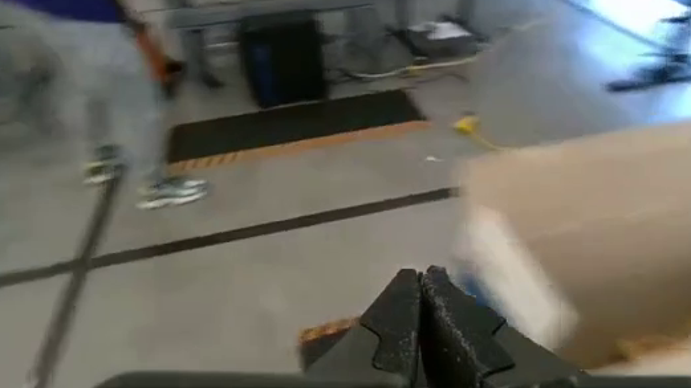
quick check: the spot at pixel (257, 327) or the spot at pixel (324, 16) closer to cam?
That's the spot at pixel (257, 327).
Give me the depth of the spot at pixel (569, 102). Roughly is fine.
2.5 metres, roughly.
Report the depth value at the spot at pixel (686, 70). Roughly is fine.
2.5 metres, roughly.
